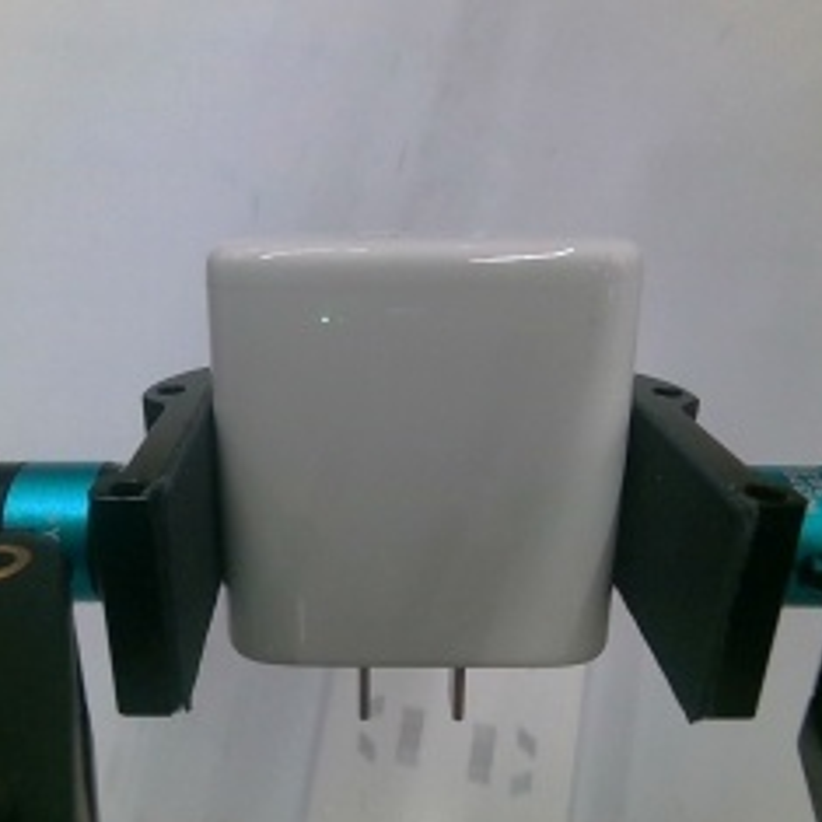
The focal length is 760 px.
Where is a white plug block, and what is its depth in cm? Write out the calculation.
Location: (421, 358)
Opposite edges: (424, 243), (424, 666)
Apparent span = 666 - 243 = 423 px
Real span ≈ 5.2 cm
Distance = focal length × real span / apparent span = 760 × 5.2 / 423 = 9.3 cm
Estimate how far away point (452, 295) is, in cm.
8.7
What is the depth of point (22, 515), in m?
0.084
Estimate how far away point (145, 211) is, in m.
0.375
